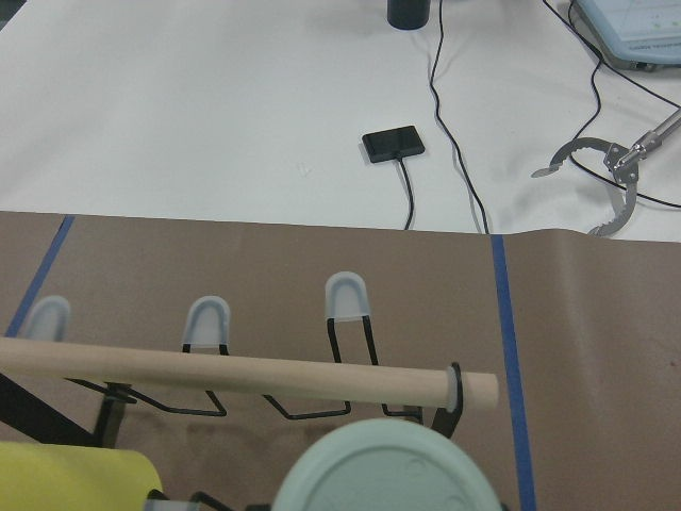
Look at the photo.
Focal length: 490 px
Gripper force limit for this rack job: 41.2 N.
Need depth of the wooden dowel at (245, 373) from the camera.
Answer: 191 millimetres
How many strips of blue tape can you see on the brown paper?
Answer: Two strips of blue tape are visible.
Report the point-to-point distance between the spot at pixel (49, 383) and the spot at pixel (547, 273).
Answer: 408 millimetres
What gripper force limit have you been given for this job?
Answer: 41.2 N
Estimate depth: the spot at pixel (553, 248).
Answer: 425 millimetres
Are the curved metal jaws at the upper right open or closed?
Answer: The curved metal jaws are open.
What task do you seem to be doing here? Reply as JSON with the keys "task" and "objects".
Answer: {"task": "loading or unloading a rack", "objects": ["black wire rack with a wooden rod", "pale green round item", "yellow item"]}
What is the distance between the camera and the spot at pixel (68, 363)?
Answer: 197 millimetres
